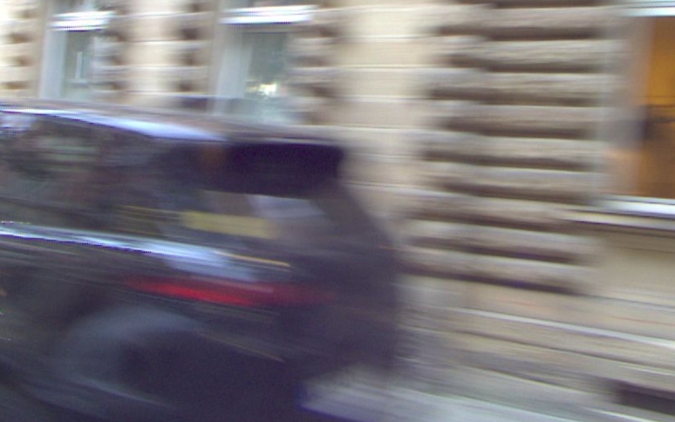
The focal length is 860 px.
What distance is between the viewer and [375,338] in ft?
10.4

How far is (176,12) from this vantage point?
8.32 metres

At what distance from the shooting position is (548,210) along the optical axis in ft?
21.1

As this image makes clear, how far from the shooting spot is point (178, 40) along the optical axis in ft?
26.9

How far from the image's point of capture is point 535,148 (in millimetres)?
6486

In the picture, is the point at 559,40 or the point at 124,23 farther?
the point at 124,23

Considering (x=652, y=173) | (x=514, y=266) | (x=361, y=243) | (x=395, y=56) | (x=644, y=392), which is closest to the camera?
(x=361, y=243)

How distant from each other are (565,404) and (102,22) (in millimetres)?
5966

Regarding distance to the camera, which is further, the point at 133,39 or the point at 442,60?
the point at 133,39

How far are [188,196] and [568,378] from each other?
4.20m

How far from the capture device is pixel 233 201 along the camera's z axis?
295 centimetres

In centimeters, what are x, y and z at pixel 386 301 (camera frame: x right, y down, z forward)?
(19, 34, 332)

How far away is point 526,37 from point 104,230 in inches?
178

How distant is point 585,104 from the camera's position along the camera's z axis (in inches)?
250

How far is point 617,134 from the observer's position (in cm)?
643

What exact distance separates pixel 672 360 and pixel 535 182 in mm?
1539

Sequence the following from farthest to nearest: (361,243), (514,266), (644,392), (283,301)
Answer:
(514,266)
(644,392)
(361,243)
(283,301)

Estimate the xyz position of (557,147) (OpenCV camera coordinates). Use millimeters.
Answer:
(1625, -447, 6377)

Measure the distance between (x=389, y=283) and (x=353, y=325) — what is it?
256 millimetres

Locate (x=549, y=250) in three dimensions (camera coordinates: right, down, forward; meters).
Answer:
(1.58, 0.29, 6.39)

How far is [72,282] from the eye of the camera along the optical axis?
2.84 metres

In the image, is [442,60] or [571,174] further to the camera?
[442,60]

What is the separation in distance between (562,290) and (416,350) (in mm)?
3140
